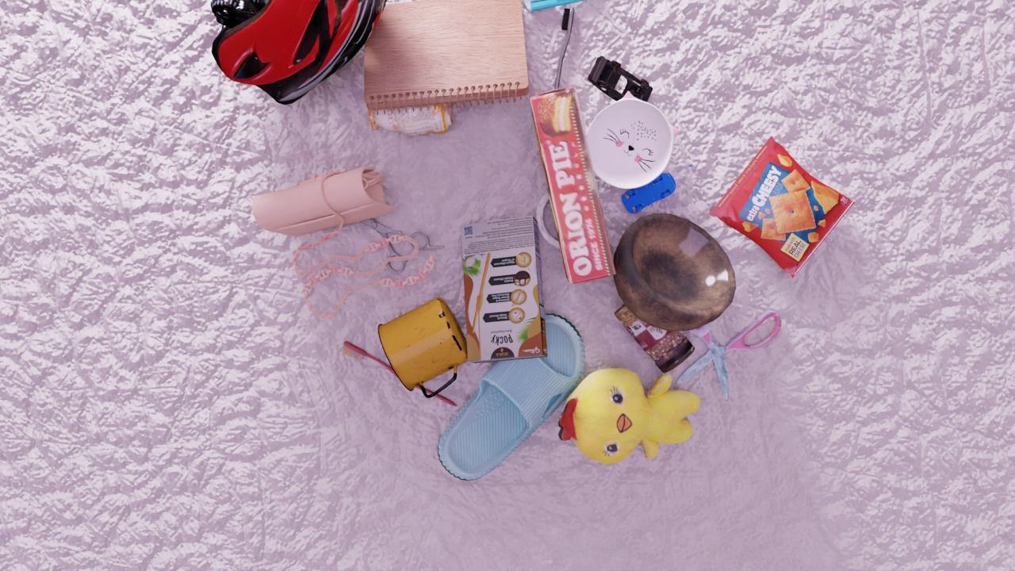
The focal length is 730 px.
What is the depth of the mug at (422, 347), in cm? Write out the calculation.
Endpoints: (404, 313), (442, 390)
True size ≈ 11.6 cm
Apparent size = √((442 - 404)² + (390 - 313)²) = 86 px
Distance = focal length · true size / apparent size = 730 · 11.6 / 86 = 98.5 cm
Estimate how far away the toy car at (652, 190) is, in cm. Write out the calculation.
Endpoints: (623, 206), (675, 180)
True size ≈ 7.9 cm
Apparent size = √((675 - 623)² + (206 - 180)²) = 58 px
Distance = focal length · true size / apparent size = 730 · 7.9 / 58 = 99.4 cm
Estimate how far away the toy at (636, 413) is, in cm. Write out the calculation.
Endpoints: (562, 411), (698, 410)
True size ≈ 18.5 cm
Apparent size = √((698 - 562)² + (411 - 410)²) = 136 px
Distance = focal length · true size / apparent size = 730 · 18.5 / 136 = 99.3 cm
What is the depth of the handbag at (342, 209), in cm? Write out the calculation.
Endpoints: (328, 172), (397, 288)
True size ≈ 17.8 cm
Apparent size = √((397 - 328)² + (288 - 172)²) = 135 px
Distance = focal length · true size / apparent size = 730 · 17.8 / 135 = 96.3 cm
